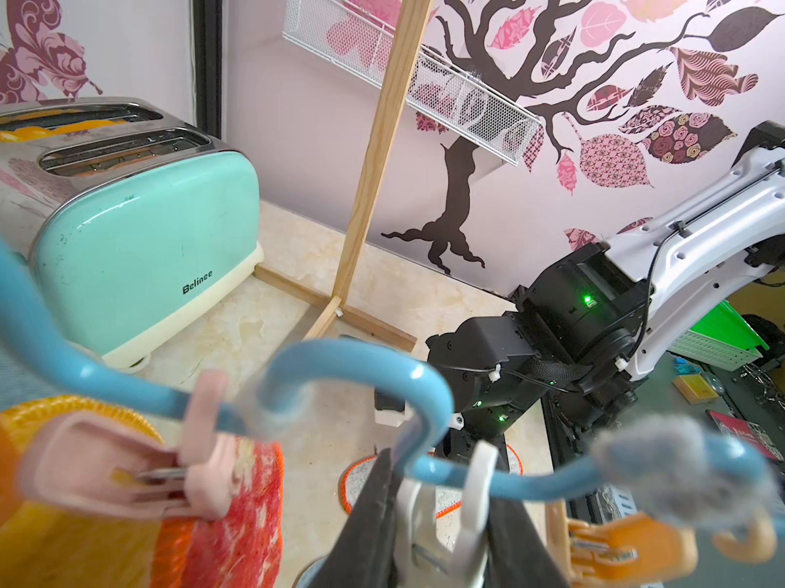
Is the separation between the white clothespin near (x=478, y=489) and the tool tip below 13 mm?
no
